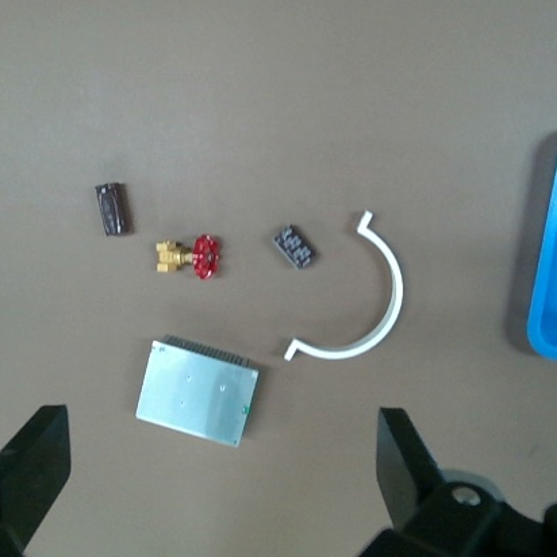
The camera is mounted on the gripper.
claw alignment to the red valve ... left by 1.9in, then up by 0.1in
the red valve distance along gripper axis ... 17.2in
